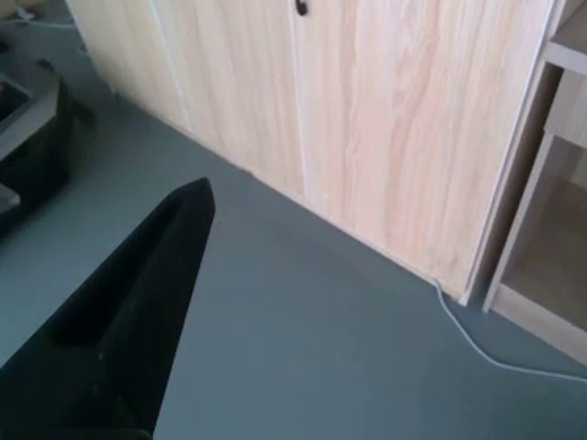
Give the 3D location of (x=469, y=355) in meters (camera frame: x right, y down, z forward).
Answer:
(0.342, 0.266, 0.972)

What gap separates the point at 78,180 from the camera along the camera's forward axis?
1.310 metres

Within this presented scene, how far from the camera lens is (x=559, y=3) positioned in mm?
555

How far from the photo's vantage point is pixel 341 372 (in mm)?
981

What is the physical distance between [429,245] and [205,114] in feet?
1.928

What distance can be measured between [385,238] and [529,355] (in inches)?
14.23

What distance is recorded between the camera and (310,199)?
3.702 ft

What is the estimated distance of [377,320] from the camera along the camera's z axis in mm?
1034

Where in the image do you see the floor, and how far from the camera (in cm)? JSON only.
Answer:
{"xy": [332, 333], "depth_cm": 102.8}

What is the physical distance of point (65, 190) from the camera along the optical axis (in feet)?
4.252

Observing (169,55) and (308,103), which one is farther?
(169,55)

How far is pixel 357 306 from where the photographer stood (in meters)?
1.057

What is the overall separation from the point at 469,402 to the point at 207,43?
2.765ft

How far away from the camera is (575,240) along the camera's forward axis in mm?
984

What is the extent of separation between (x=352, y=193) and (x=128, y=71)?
26.45 inches

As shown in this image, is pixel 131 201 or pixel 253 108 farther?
pixel 131 201

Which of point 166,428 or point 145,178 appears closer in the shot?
point 166,428

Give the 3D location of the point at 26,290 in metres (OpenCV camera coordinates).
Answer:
(-0.543, 0.146, 1.145)
